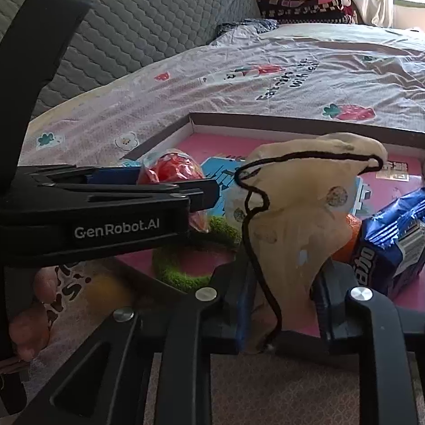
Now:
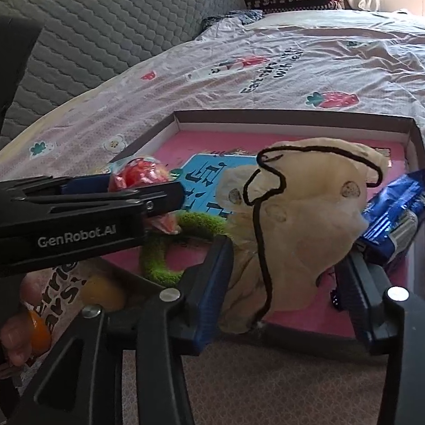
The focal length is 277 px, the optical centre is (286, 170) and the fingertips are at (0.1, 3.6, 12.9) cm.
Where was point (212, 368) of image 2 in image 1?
[226, 377]
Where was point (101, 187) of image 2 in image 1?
[130, 180]
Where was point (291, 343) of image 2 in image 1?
[312, 353]
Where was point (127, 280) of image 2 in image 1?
[137, 281]
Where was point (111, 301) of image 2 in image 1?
[118, 302]
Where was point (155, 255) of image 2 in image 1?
[168, 258]
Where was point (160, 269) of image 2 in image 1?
[175, 271]
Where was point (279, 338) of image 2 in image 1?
[296, 348]
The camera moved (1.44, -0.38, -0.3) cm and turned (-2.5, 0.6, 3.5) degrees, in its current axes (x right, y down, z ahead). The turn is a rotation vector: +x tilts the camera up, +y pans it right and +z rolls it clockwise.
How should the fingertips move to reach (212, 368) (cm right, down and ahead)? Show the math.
Match in image 1: (226, 377)
Lens distortion: too large to triangulate
Depth ≈ 11.8 cm
Right of the camera ≈ -4.0 cm
Down from the camera ≈ 10.7 cm
From the fingertips = (right, down, depth) - fingertips = (-4.0, 10.7, 11.8) - (0.1, 3.6, 12.9) = (-4.1, 7.1, -1.1) cm
Would closing now pinch that exact spot? no
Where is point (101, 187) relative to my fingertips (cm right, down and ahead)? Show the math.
Match in image 1: (130, 180)
Lens distortion: too large to triangulate
Depth ≈ 17.5 cm
Right of the camera ≈ -14.0 cm
Down from the camera ≈ 1.3 cm
From the fingertips = (right, down, depth) - fingertips = (-14.0, 1.3, 17.5) - (0.1, 3.6, 12.9) = (-14.1, -2.3, 4.6) cm
Would closing now pinch that exact spot? no
